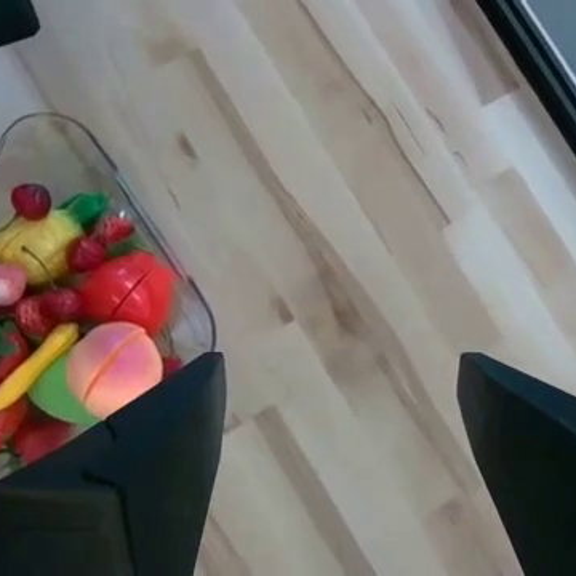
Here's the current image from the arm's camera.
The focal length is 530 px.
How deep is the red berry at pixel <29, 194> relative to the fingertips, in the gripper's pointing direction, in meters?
0.225
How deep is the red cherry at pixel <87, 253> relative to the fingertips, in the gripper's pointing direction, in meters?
0.223
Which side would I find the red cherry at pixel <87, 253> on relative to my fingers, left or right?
left
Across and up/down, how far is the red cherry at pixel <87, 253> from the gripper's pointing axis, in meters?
left 0.150, down 0.041
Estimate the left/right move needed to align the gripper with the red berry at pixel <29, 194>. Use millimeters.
left 182
